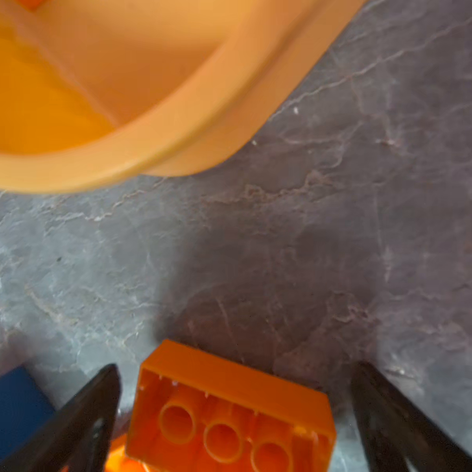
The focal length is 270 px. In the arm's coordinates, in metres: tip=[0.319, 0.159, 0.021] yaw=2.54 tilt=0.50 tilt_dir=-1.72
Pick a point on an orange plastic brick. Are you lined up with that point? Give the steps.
Orange plastic brick: pixel (220, 417)
Where the gripper would land: (230, 380)
Error right in the image ~ -0.001 m
Error up in the image ~ -0.006 m
Image right, in the arm's axes = (cos(yaw), sin(yaw)) = (cos(2.54), sin(2.54)) = (-0.824, 0.566)
Image up, in the arm's axes = (-sin(yaw), cos(yaw)) = (-0.566, -0.824)
Move = error right * image right + error up * image up = -0.001 * (-0.824, 0.566) + (-0.006) * (-0.566, -0.824) = (0.004, 0.004) m
Target = tip + move = (0.319, 0.159) + (0.004, 0.004) = (0.323, 0.163) m
Length of the move = sqrt(0.004**2 + 0.004**2) = 0.006 m
Lined up (within 0.02 m)? 0.006 < 0.02, so yes
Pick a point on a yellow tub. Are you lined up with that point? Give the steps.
Yellow tub: pixel (71, 95)
Where the gripper would land: (230, 380)
Error right in the image ~ -0.062 m
Error up in the image ~ 0.098 m
Image right, in the arm's axes = (cos(yaw), sin(yaw)) = (cos(2.54), sin(2.54)) = (-0.824, 0.566)
Image up, in the arm's axes = (-sin(yaw), cos(yaw)) = (-0.566, -0.824)
Move = error right * image right + error up * image up = -0.062 * (-0.824, 0.566) + 0.098 * (-0.566, -0.824) = (-0.004, -0.116) m
Target = tip + move = (0.319, 0.159) + (-0.004, -0.116) = (0.315, 0.043) m
Length of the move = sqrt((-0.004)**2 + (-0.116)**2) = 0.116 m
Lined up (within 0.02 m)? 0.116 >= 0.02, so no
